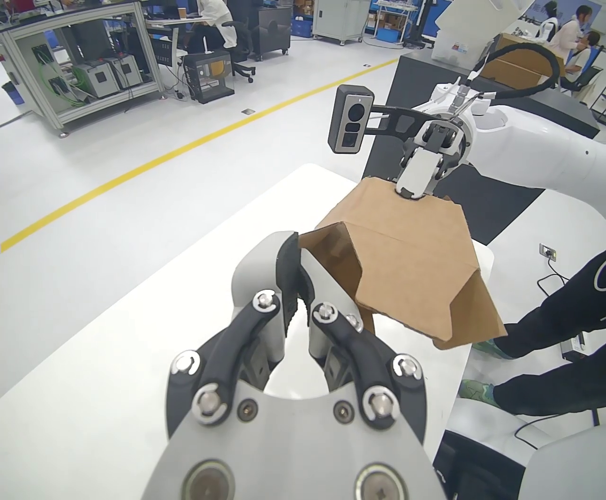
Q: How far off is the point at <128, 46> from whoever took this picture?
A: Around 224.2 centimetres
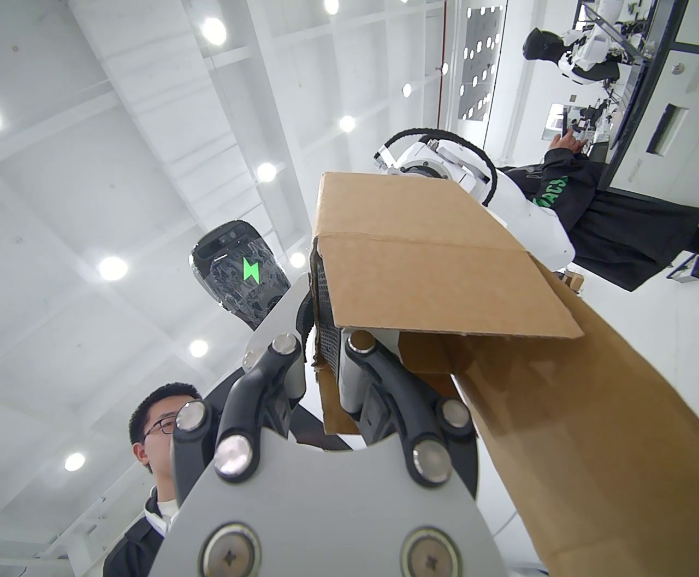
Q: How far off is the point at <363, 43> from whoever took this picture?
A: Around 393.8 centimetres
